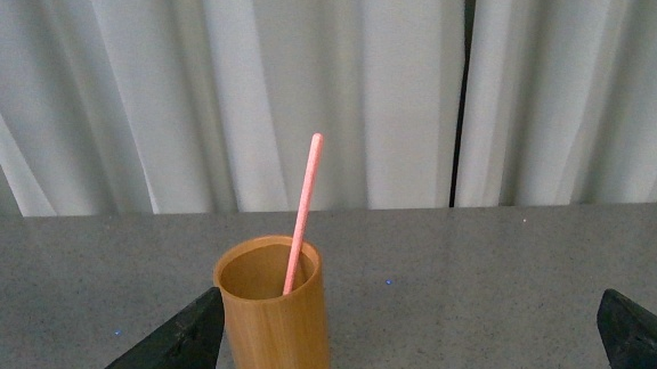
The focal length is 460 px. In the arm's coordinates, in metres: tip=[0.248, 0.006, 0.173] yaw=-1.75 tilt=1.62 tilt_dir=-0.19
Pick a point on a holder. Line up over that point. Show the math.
Holder: at (274, 330)
Going straight down, the gripper lands: below the image
Error right in the image ~ -0.077 m
Error up in the image ~ 0.165 m
Image right, in the arm's axes = (cos(yaw), sin(yaw)) = (cos(-1.75), sin(-1.75)) = (-0.178, -0.984)
Image up, in the arm's axes = (-sin(yaw), cos(yaw)) = (0.984, -0.178)
Move = error right * image right + error up * image up = -0.077 * (-0.178, -0.984) + 0.165 * (0.984, -0.178) = (0.176, 0.046) m
New position = tip + move = (0.248, 0.006) + (0.176, 0.046) = (0.424, 0.052) m
Distance to move = sqrt(0.176**2 + 0.046**2) = 0.182 m
Lined up already (within 0.02 m)? 0.182 >= 0.02, so no
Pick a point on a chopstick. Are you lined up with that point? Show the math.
Chopstick: at (301, 210)
Going straight down, the gripper lands: below the image
Error right in the image ~ -0.061 m
Error up in the image ~ 0.237 m
Image right, in the arm's axes = (cos(yaw), sin(yaw)) = (cos(-1.75), sin(-1.75)) = (-0.178, -0.984)
Image up, in the arm's axes = (-sin(yaw), cos(yaw)) = (0.984, -0.178)
Move = error right * image right + error up * image up = -0.061 * (-0.178, -0.984) + 0.237 * (0.984, -0.178) = (0.244, 0.018) m
New position = tip + move = (0.248, 0.006) + (0.244, 0.018) = (0.492, 0.024) m
Distance to move = sqrt(0.244**2 + 0.018**2) = 0.245 m
Lined up (within 0.02 m)? 0.245 >= 0.02, so no
